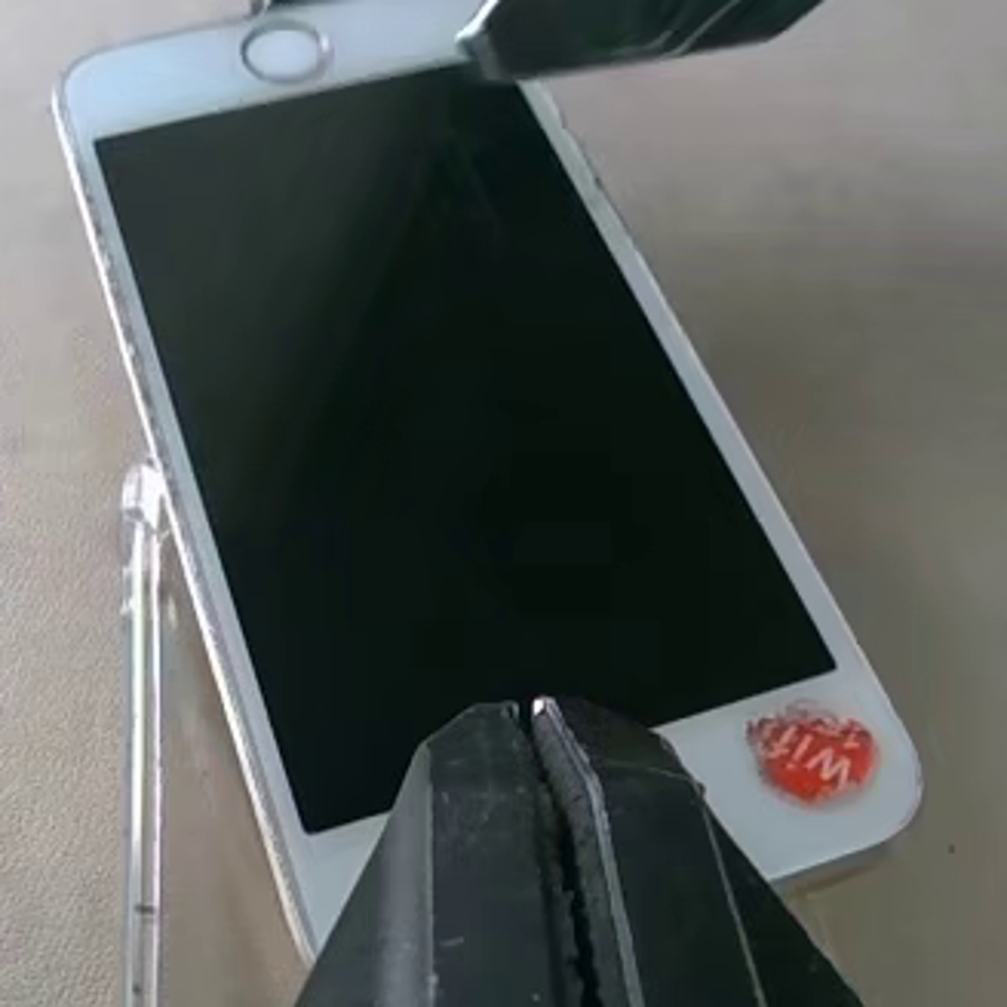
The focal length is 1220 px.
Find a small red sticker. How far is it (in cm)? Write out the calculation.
Pixel: (815, 753)
Endpoints: (761, 774), (871, 734)
Span in pixels = sqrt((871 - 761)^2 + (774 - 734)^2) = 117 px
True span: about 1.1 cm
Distance from the camera = focal length * true span / span in pixels = 1220 * 1.1 / 117 = 11.5 cm
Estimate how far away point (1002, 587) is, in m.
0.138
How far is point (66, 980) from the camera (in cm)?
10.3
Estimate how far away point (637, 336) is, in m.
0.133
